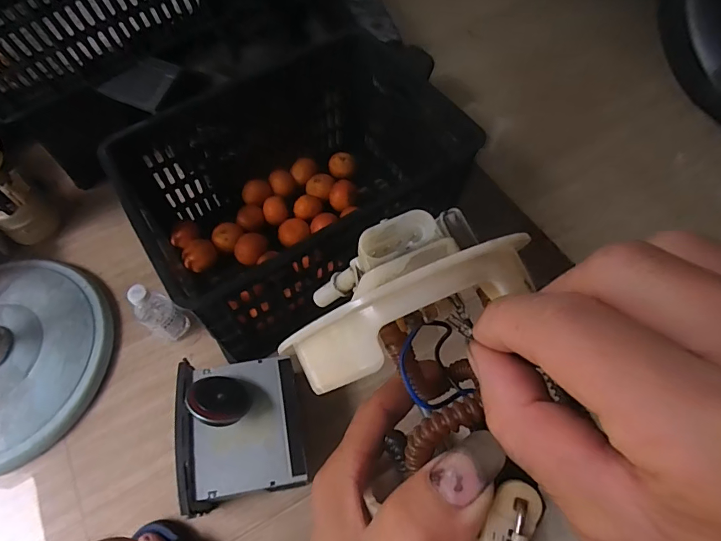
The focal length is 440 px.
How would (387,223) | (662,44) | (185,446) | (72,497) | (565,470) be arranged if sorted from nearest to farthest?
1. (565,470)
2. (387,223)
3. (185,446)
4. (72,497)
5. (662,44)

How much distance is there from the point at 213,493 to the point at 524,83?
3.421 feet

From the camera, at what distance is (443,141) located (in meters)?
0.686

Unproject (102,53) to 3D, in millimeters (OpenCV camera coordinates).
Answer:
(-442, -370, 713)

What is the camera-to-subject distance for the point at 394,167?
887mm

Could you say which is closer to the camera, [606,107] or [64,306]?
[64,306]

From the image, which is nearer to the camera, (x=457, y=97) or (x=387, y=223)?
(x=387, y=223)

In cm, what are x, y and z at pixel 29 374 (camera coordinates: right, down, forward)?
(-56.6, 17.8, 70.0)

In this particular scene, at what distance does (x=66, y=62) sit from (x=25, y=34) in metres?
0.066

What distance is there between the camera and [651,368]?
0.097m

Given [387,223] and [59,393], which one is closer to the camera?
[387,223]

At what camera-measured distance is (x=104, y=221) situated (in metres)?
0.902

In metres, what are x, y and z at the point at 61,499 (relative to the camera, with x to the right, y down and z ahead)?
(-0.480, 0.367, 0.663)

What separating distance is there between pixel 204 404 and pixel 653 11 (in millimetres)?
1120

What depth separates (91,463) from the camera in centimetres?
68.6

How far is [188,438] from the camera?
59.7 cm

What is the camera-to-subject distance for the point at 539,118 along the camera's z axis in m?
1.043

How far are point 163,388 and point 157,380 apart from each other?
18 millimetres

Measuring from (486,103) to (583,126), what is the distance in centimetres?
21.1

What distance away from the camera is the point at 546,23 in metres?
1.006

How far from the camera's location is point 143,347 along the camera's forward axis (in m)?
0.767

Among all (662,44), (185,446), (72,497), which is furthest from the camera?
(662,44)

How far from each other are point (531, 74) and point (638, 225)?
416 millimetres
